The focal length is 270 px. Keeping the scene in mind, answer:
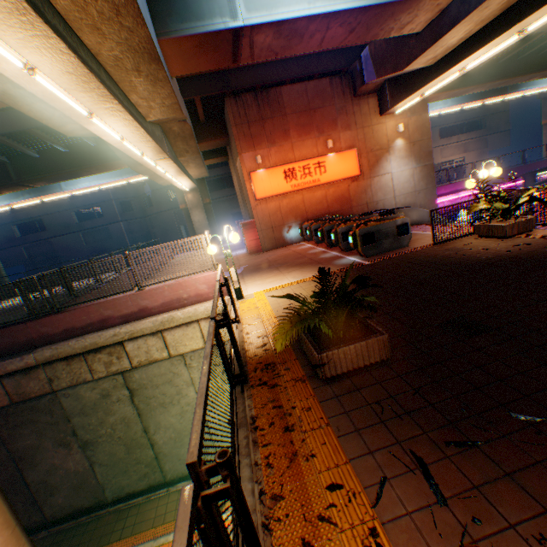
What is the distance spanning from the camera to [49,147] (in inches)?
663

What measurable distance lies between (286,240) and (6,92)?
12996 mm

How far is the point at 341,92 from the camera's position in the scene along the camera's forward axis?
16.0m

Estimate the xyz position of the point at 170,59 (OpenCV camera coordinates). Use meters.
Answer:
(-3.25, -6.76, 8.64)

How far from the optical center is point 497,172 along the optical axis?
875 cm

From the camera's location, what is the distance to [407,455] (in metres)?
2.55

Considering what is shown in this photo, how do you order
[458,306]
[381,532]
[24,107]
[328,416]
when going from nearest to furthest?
[381,532], [328,416], [458,306], [24,107]

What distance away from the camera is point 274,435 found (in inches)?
123

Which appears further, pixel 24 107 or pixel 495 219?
pixel 495 219

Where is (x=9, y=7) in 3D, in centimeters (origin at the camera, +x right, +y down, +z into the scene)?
(-392, -395, 406)

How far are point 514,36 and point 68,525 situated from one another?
22.8 m

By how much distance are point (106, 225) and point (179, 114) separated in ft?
108

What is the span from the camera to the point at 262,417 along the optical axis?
3430mm

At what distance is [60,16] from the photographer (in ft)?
16.7

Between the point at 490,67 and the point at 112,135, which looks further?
the point at 490,67

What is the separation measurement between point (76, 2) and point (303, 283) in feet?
25.6

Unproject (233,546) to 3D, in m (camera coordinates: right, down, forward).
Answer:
(-0.27, 1.88, 1.89)

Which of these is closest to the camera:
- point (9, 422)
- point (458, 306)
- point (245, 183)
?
point (458, 306)

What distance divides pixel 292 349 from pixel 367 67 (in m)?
15.9

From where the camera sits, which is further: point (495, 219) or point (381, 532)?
point (495, 219)

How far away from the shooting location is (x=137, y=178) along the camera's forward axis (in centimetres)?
2381

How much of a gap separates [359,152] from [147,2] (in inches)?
505

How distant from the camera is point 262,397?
3.79m
